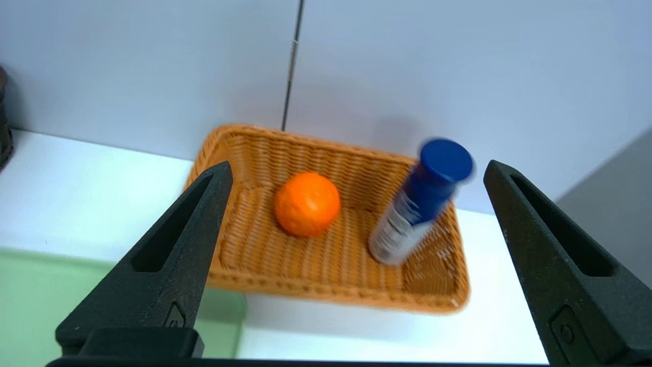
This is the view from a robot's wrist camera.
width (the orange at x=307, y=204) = 7.7 centimetres
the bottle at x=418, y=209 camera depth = 30.8 centimetres
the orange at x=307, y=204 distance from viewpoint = 35.8 centimetres
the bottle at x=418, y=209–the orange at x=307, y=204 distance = 11.7 centimetres
